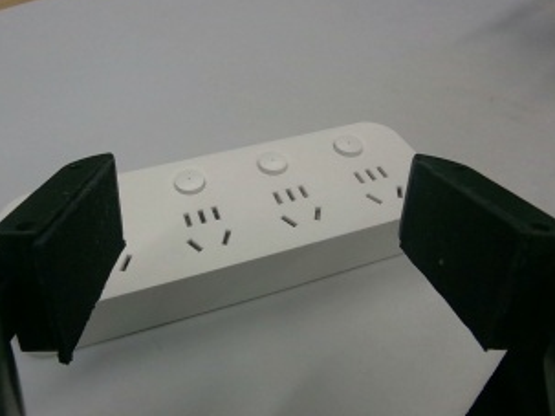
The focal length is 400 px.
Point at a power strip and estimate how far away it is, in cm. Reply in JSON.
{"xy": [259, 218], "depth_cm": 17.4}
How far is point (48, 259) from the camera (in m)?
0.074
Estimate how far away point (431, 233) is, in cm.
9.6
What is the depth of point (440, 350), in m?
0.161
